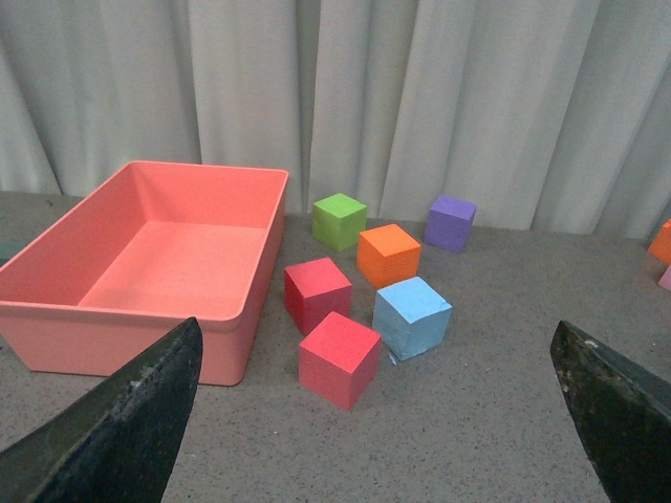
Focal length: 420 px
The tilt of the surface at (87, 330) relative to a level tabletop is 84°.
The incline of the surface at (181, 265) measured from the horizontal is 1°.
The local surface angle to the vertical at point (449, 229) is 3°.
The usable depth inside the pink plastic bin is 10.0 centimetres.
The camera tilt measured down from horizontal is 33°.
